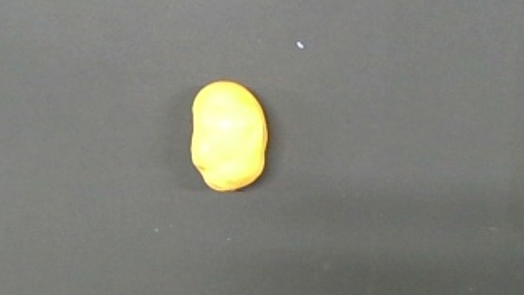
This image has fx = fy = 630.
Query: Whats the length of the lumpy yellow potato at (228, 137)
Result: 0.09 m
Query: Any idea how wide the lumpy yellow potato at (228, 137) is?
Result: 0.06 m
